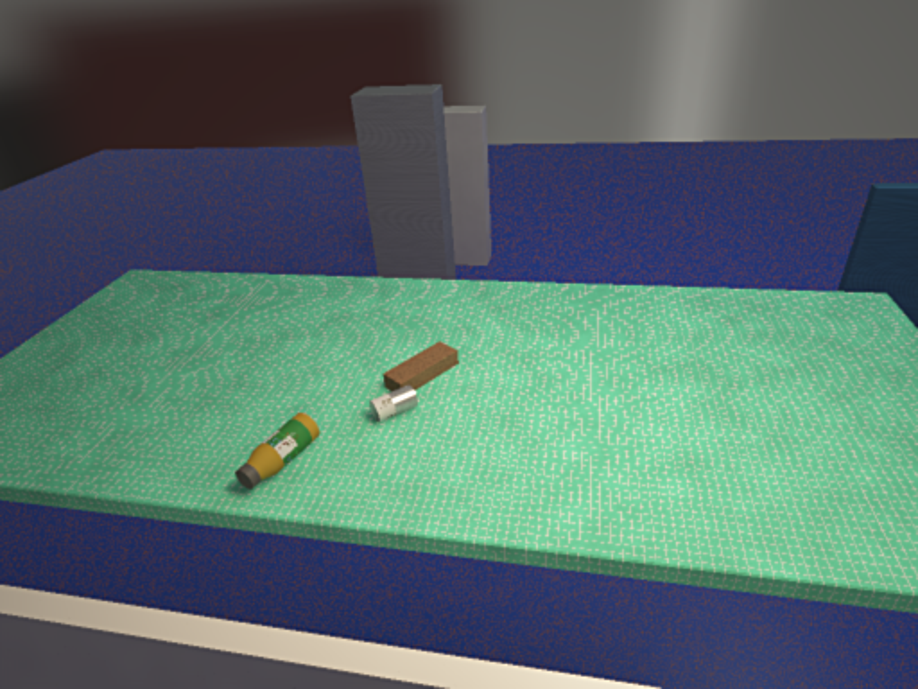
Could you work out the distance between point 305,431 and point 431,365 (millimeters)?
214 mm
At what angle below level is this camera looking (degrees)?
33 deg
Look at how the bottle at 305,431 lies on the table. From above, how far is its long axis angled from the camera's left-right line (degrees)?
59 deg
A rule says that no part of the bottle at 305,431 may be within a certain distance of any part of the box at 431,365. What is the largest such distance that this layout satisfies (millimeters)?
133 mm
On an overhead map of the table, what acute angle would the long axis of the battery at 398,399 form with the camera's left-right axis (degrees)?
32 deg
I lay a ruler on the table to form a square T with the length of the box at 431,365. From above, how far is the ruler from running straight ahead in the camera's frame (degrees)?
45 deg
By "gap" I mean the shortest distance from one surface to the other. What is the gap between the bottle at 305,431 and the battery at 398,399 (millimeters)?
78 mm
